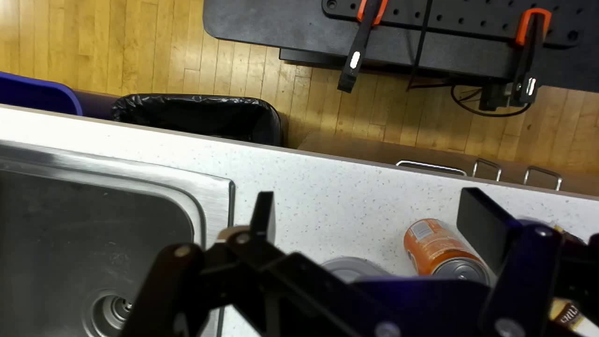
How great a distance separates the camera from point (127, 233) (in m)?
0.421

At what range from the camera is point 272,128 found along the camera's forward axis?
2.499ft

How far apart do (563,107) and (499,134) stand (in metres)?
0.203

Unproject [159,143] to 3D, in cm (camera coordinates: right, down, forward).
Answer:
(-16.8, -3.0, 40.6)

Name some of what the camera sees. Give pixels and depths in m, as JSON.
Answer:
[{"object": "orange can", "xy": [440, 248], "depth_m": 0.340}]

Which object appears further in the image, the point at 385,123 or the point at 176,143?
the point at 385,123

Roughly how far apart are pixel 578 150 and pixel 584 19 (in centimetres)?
92.2

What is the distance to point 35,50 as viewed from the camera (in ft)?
3.972

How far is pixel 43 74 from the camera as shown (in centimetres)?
122.3

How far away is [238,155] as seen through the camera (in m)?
0.400

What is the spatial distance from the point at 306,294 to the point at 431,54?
1.404 ft

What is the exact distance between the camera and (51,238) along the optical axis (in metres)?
0.432

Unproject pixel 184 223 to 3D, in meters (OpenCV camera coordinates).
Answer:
(-0.140, 0.065, 0.410)

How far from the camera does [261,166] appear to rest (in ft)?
1.309

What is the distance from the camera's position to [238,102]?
2.693 ft

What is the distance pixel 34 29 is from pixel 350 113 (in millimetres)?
1137

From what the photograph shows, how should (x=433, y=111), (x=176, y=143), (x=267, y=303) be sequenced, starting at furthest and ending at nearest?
(x=433, y=111)
(x=176, y=143)
(x=267, y=303)

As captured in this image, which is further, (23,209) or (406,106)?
(406,106)
